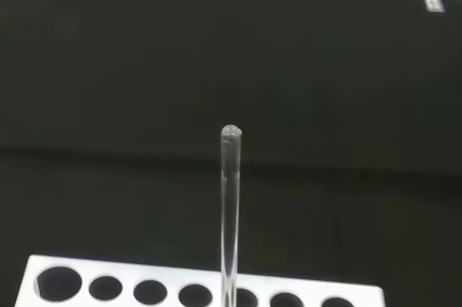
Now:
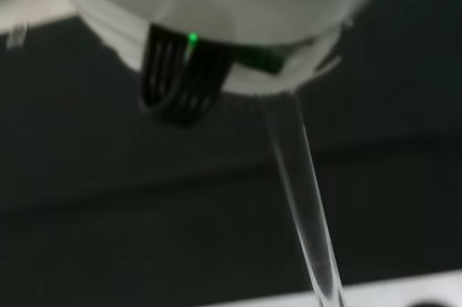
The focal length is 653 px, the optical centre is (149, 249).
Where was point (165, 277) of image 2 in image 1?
[124, 230]
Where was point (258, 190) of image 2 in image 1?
[204, 181]
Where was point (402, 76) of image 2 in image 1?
[328, 118]
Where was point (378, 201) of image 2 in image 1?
[284, 212]
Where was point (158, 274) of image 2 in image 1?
[118, 226]
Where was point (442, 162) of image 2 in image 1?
[334, 194]
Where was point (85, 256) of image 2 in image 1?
[65, 198]
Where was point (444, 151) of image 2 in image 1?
[338, 186]
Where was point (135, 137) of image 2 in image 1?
[119, 109]
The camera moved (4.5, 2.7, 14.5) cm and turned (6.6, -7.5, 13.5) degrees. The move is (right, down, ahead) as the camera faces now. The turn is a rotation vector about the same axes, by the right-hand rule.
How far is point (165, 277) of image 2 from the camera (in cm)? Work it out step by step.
Same point in image 1: (124, 230)
Lens distortion: small
Without the rotation = (124, 230) rotated by (-6.6, 7.5, -13.5) degrees = (214, 301)
Shift in x = 214 - 165 = 49 px
Pixels from centre = 214 - 149 = 65 px
Depth = (focal length * move right - pixels from centre * move ahead) / shift = (653 * 4.5 - 65 * 14.5) / 49 = (2938.5 - 942.5) / 49 = 1996 / 49 = 40.7 cm
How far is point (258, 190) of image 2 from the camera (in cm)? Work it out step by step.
Same point in image 1: (204, 181)
Lens distortion: small
Without the rotation = (204, 181) rotated by (-6.6, 7.5, -13.5) degrees = (281, 234)
Shift in y = 234 - 190 = 44 px
Pixels from centre = 234 - 249 = -15 px
Depth = (focal length * move down - pixels from centre * move ahead) / shift = (653 * 2.7 - (-15) * 14.5) / 44 = (1763.1 - (-217.5)) / 44 = 1980.6 / 44 = 45.0 cm
